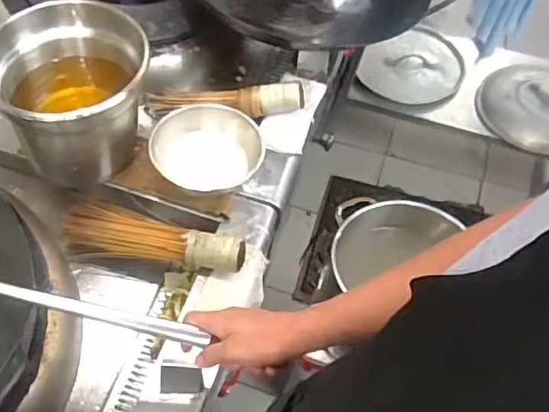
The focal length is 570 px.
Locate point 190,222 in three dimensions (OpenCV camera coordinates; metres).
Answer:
(-0.138, 0.027, 0.920)

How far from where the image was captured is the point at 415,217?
3.867ft

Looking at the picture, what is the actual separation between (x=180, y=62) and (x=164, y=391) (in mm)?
608

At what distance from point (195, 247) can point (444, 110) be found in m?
1.23

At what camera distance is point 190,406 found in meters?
0.71

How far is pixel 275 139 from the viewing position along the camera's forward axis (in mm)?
992

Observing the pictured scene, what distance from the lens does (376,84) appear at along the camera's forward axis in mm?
1902

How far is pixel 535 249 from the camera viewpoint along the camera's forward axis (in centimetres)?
28.8

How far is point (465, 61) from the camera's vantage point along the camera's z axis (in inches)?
81.28

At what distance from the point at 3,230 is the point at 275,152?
46.2cm

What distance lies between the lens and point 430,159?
2.10m

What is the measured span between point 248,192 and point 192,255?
164 millimetres

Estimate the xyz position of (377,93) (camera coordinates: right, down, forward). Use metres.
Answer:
(0.298, -0.339, 1.904)

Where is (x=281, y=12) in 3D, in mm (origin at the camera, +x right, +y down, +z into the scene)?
(3, -359, 1124)

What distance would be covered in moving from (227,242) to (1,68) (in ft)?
1.34

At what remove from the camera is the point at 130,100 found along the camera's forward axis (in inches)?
31.33

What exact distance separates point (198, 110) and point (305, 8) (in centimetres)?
35.3

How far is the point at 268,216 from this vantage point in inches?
36.09
